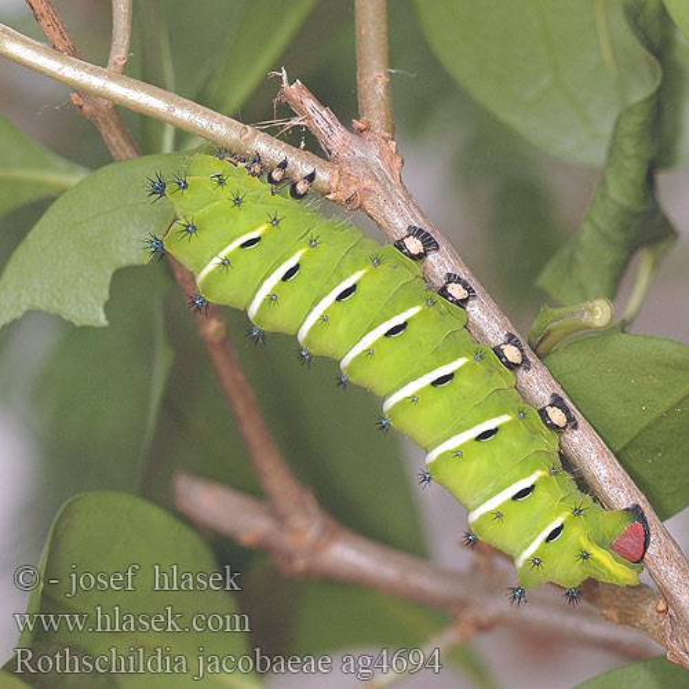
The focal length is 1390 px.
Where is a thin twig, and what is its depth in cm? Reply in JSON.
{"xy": [398, 569], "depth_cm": 18.3}
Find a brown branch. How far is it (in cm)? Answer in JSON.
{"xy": [210, 327], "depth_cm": 16.0}
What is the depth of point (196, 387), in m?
0.188
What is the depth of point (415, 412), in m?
0.143
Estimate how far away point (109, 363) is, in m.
0.178
